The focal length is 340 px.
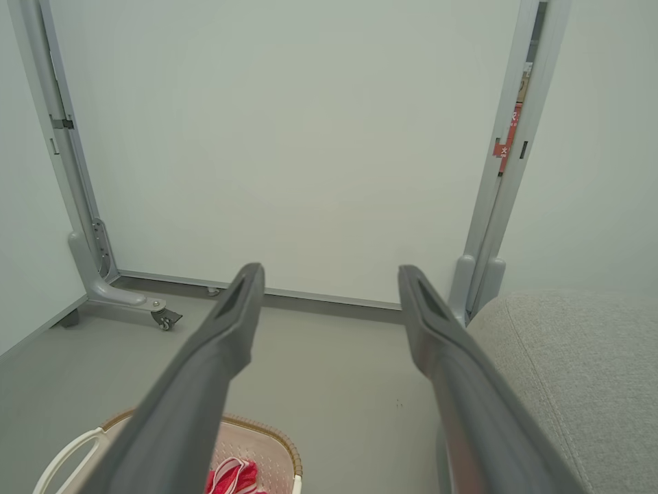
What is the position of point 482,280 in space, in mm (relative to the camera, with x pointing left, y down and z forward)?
(-361, 79, 800)

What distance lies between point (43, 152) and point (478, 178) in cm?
92.3

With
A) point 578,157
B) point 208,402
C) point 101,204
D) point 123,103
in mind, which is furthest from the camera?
point 101,204

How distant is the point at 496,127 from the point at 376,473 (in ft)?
2.213

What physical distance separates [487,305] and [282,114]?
1.772 ft

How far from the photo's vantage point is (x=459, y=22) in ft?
1.982

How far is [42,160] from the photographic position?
67.3cm

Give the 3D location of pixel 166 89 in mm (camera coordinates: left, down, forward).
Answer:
(357, -347, 720)

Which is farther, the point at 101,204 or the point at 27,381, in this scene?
the point at 101,204

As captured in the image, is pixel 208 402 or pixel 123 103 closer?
pixel 208 402

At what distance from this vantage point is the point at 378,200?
0.763 m

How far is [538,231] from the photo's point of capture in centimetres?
74.0

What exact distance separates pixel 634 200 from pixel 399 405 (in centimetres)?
63.4

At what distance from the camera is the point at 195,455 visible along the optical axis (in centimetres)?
6.1

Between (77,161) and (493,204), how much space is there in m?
0.992

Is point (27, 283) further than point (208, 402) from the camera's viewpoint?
Yes

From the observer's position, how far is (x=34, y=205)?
26.41 inches

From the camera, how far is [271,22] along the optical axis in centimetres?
64.1

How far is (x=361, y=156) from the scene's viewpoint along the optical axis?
0.728 meters

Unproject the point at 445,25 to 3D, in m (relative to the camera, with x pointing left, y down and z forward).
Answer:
(-0.212, -0.405, 0.610)

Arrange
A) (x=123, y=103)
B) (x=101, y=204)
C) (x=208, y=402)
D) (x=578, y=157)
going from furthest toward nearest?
(x=101, y=204) → (x=123, y=103) → (x=578, y=157) → (x=208, y=402)

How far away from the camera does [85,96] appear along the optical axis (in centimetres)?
74.8

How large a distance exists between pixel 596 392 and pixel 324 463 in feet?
1.440
